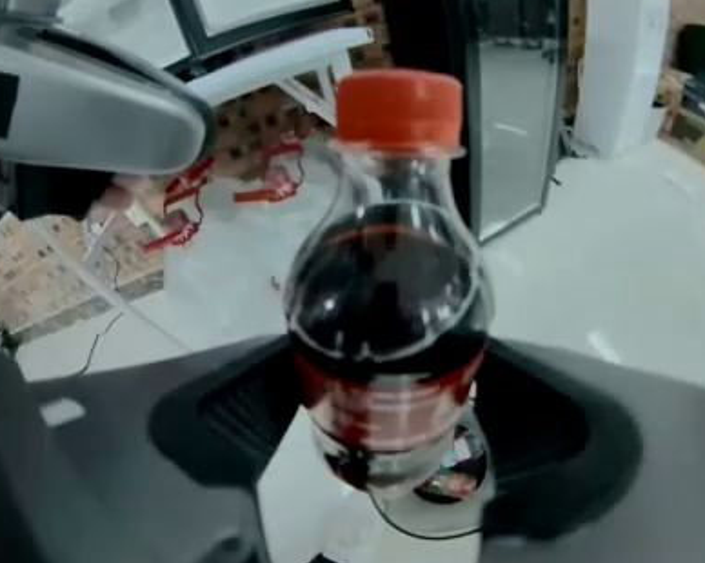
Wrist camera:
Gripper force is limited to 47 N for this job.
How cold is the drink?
Can't tell from the photo.
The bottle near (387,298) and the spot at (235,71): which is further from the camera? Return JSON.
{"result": "spot at (235,71)"}
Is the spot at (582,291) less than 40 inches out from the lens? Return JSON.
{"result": true}
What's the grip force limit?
47 N
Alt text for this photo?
A gripper's view of a red-capped bottle of dark liquid in a room with a pale floor.
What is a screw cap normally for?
It seals a container so the contents don't spill.
